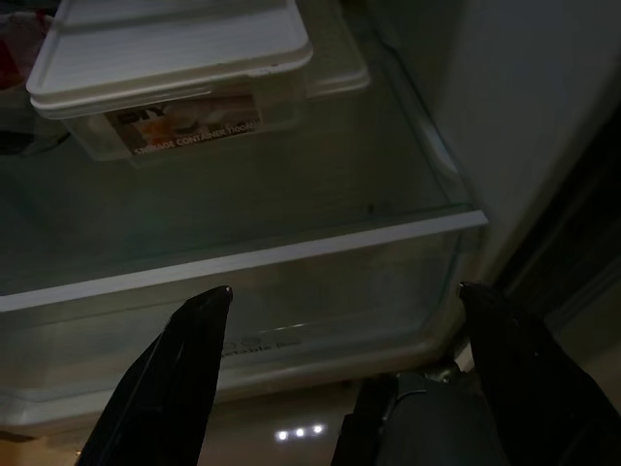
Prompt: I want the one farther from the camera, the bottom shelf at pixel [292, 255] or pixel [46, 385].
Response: pixel [46, 385]

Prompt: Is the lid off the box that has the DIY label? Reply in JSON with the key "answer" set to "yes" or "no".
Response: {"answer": "no"}

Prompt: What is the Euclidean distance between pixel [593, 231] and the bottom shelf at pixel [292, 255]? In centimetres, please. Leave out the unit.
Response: 15.4

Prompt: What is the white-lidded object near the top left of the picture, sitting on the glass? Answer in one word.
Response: Container

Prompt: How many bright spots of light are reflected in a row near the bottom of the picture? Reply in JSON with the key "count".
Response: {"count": 3}

